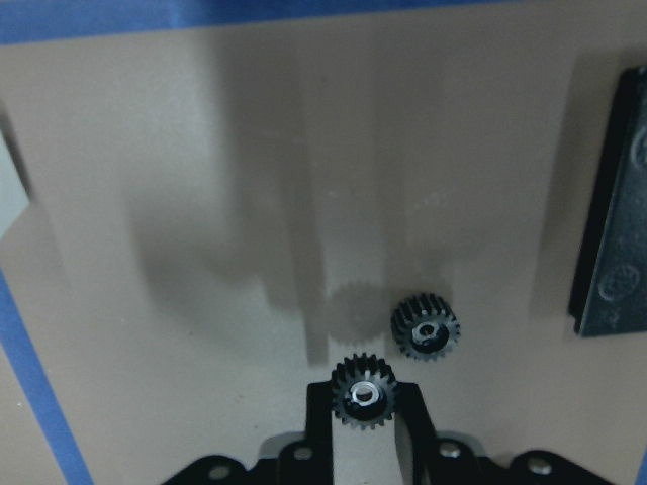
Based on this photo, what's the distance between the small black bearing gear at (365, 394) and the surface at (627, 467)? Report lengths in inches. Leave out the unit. 5.8
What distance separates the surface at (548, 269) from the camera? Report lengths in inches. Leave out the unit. 6.3
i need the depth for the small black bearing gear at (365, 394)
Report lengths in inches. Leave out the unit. 6.0
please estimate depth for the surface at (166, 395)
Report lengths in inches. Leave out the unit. 6.7
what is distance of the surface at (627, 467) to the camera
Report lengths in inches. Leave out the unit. 8.3
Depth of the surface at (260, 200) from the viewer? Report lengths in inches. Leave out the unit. 5.6
